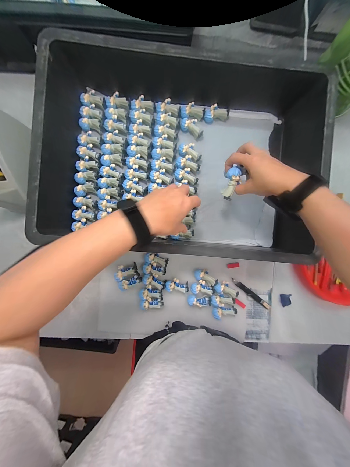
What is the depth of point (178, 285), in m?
0.402
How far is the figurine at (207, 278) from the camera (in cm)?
41.8
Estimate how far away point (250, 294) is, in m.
0.429
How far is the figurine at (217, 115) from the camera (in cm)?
40.7
